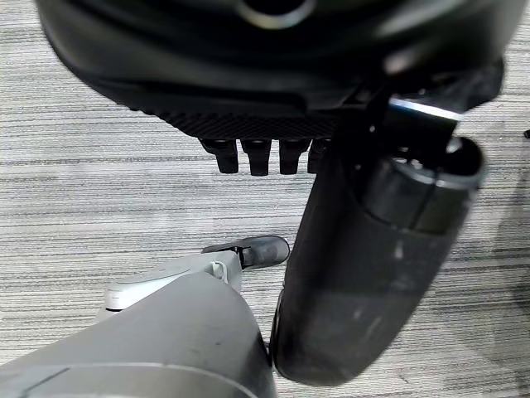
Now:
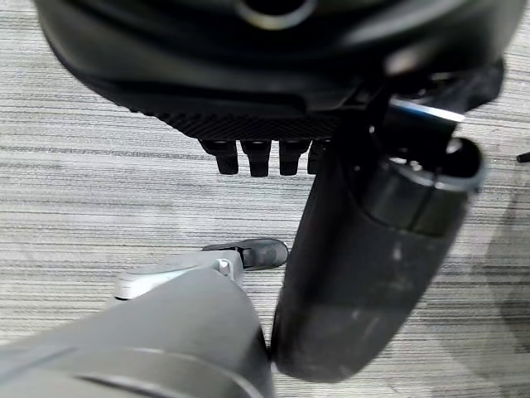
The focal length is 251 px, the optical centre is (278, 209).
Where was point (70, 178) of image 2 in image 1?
[68, 189]
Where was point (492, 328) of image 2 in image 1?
[505, 313]
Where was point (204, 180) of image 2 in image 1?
[200, 181]
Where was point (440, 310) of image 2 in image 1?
[449, 297]
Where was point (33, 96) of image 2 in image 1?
[24, 109]
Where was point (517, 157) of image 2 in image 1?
[525, 133]
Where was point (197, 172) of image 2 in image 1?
[192, 174]
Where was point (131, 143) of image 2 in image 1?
[123, 148]
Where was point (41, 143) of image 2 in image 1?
[36, 156]
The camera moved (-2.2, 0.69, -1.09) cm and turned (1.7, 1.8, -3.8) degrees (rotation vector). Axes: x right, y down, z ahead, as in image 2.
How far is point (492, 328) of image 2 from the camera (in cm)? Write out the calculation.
Same point in image 1: (505, 313)
Lens distortion: small
With the camera's turn undone = (505, 313) rotated by (-1.7, -1.8, 3.8) degrees = (487, 333)
Disparity in x = 487 - 492 = -5 px, too small to triangulate
Depth ≈ 60.3 cm
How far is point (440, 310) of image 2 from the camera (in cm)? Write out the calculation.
Same point in image 1: (449, 297)
Lens distortion: small
With the camera's turn undone = (449, 297) rotated by (-1.7, -1.8, 3.8) degrees = (433, 314)
Disparity in x = 433 - 440 = -7 px, too small to triangulate
Depth ≈ 59.5 cm
